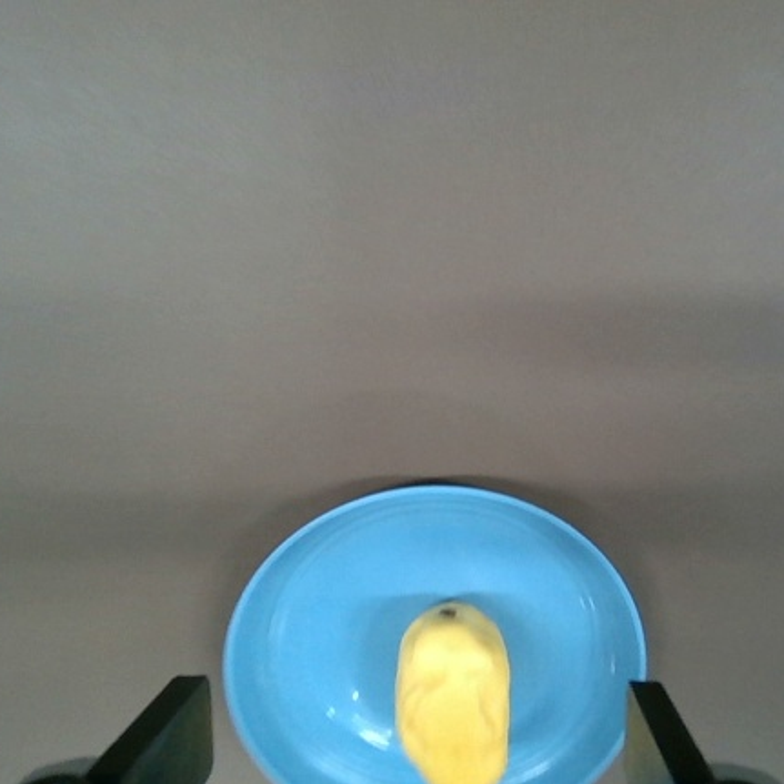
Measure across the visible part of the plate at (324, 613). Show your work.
Real span ≈ 19.7 cm
Edge pixels: (224, 664), (644, 664)
Span in pixels = 644 - 224 = 420 px
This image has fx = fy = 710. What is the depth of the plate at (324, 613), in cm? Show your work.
Distance from the camera = focal length × real span / span in pixels = 710 × 19.7 / 420 = 33.3 cm
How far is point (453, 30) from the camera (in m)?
0.27
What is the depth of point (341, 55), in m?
0.27
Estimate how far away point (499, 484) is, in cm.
32.8
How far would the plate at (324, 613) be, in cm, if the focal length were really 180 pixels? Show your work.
Distance from the camera = focal length × real span / span in pixels = 180 × 19.7 / 420 = 8.4 cm
